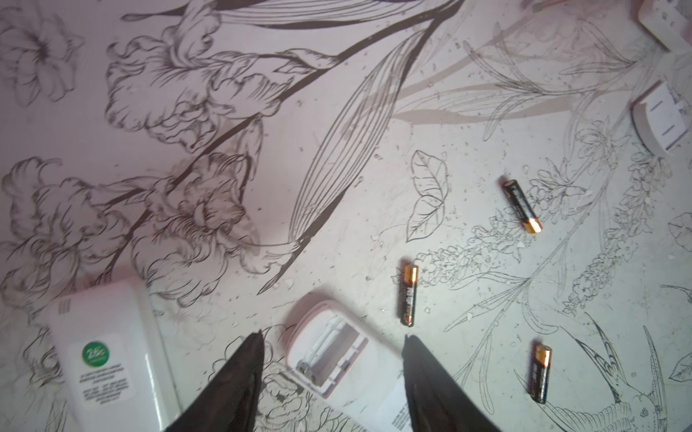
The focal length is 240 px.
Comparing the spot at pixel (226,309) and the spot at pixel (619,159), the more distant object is the spot at pixel (619,159).
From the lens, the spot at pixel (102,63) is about 161 millimetres away.
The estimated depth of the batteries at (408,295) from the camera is 187 millimetres.
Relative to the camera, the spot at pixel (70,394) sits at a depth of 156 millimetres.
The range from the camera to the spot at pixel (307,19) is 174 millimetres.
